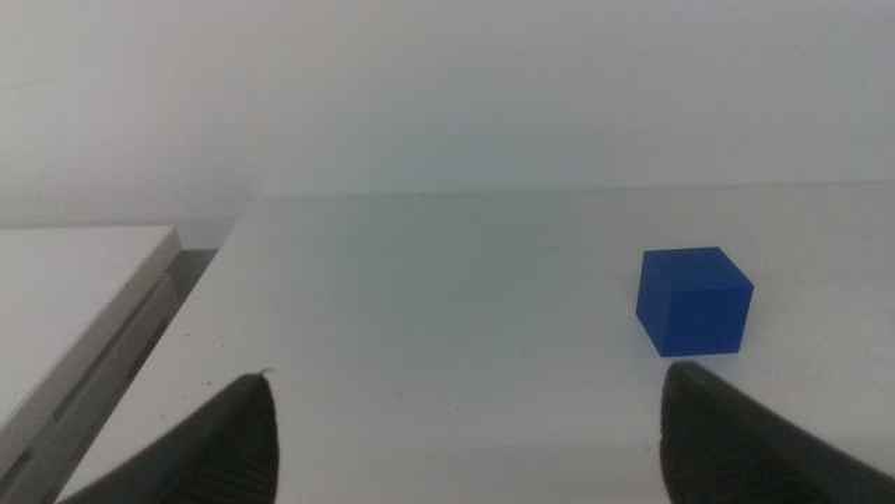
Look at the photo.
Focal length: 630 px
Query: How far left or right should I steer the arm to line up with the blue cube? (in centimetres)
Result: 14.4 centimeters right
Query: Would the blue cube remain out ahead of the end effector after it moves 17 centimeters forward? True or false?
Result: true
